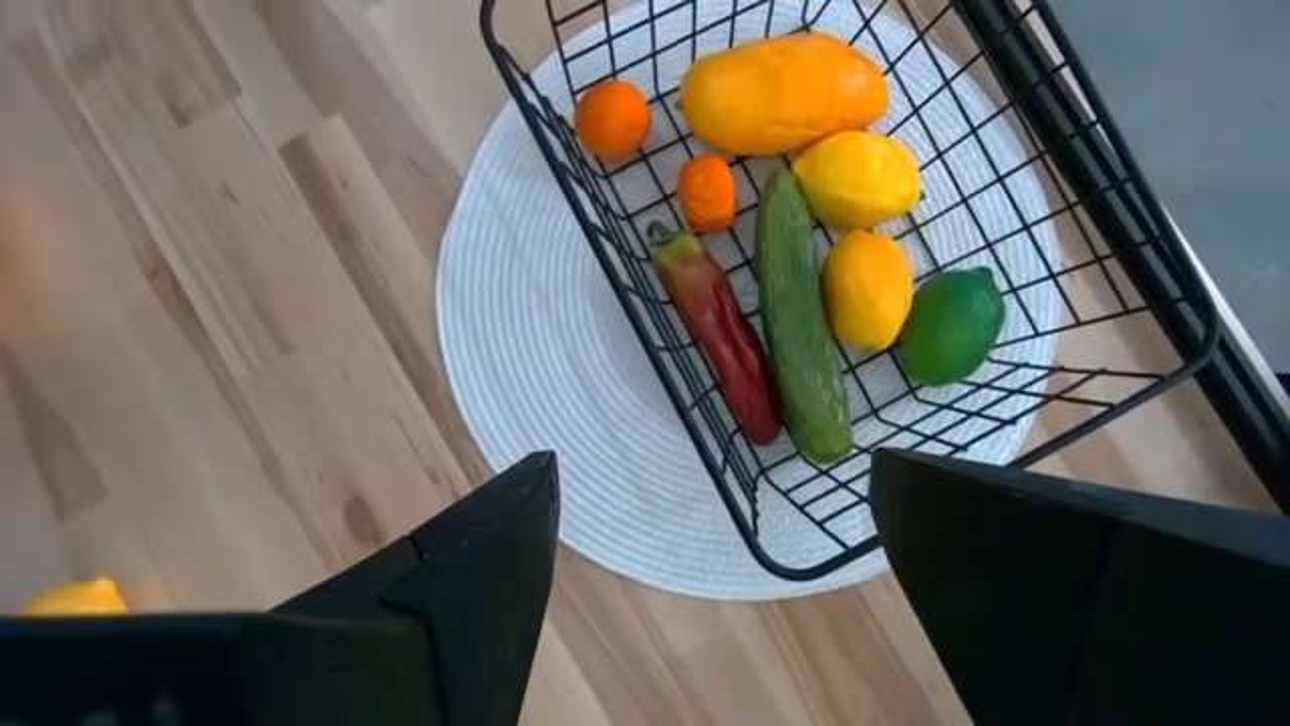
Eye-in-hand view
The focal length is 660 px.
size check: the red chilli or the cucumber, which wins? The bigger one is the cucumber.
size check: the green fruit or the mango, which wins? The bigger one is the mango.
Measure the straight-line distance from the cucumber located at [801, 321] to the green fruit located at [948, 321]. Use inches. No need to be exact. 3 inches or so.
How wide is the green fruit, for grasping purposes, in inches? No need to be exact. Around 2 inches, I'd say.
